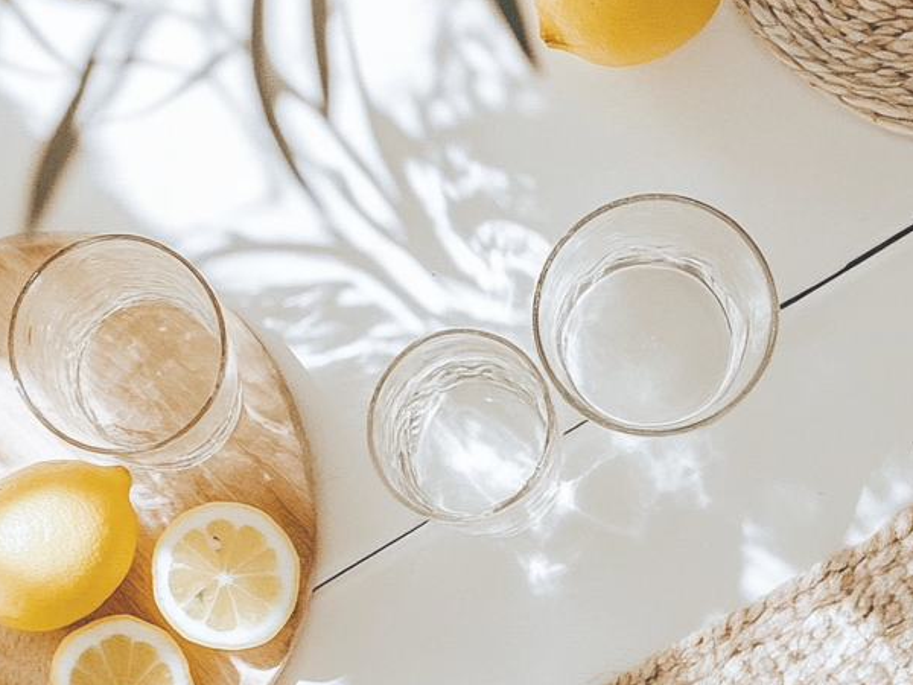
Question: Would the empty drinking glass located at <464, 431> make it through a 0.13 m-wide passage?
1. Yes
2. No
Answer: 1

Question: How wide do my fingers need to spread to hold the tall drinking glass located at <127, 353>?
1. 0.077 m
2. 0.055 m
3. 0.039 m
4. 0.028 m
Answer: 1

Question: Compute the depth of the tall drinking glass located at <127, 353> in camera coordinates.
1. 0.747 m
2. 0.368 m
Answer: 1

